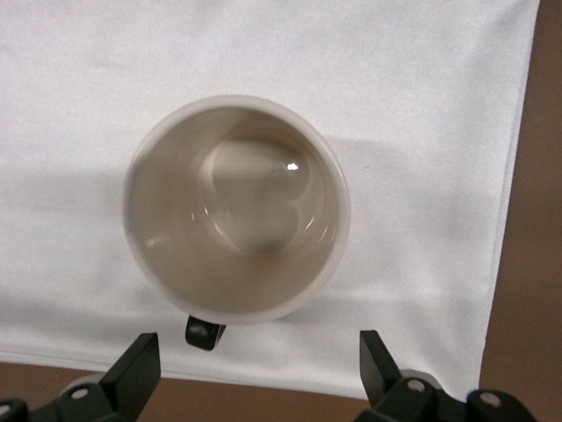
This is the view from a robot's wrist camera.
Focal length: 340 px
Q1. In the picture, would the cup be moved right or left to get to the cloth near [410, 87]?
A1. right

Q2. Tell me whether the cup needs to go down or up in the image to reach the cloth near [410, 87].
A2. up

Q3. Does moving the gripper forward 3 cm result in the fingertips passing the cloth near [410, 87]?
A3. no

